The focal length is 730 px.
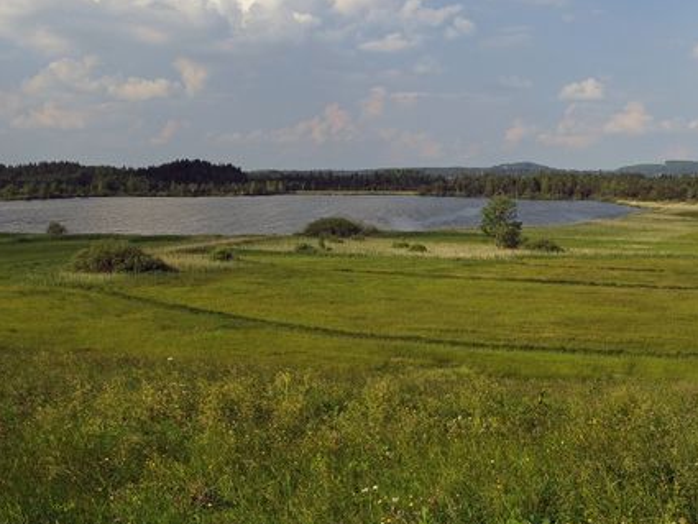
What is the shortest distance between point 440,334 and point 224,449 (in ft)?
148

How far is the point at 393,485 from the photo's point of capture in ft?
25.1

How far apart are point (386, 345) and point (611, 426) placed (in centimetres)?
3934

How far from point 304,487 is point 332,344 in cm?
4186

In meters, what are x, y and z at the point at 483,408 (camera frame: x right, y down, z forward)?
(2.10, 2.27, 11.41)

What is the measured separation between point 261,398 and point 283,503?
462cm

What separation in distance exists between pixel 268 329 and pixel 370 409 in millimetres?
45304

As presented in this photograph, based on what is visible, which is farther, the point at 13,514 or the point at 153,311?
the point at 153,311

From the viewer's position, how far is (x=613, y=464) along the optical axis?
747 centimetres

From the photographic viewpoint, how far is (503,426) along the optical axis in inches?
395

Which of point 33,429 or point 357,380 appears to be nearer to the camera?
point 33,429

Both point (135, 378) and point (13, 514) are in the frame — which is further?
point (135, 378)

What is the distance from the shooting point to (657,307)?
6284 cm

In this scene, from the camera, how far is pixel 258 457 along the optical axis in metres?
9.05

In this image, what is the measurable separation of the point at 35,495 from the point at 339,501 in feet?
10.1

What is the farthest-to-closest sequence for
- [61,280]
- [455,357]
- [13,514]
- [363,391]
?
[61,280] > [455,357] > [363,391] > [13,514]

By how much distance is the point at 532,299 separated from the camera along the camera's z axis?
68.5 m

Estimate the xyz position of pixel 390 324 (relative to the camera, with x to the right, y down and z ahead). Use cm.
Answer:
(326, 486, 5746)

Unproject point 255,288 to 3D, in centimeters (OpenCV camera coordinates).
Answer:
(-948, 265, 7599)

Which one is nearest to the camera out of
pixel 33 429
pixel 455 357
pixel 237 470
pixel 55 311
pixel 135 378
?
pixel 237 470

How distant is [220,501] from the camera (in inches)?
304

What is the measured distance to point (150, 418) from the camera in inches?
428

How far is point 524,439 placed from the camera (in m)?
9.19
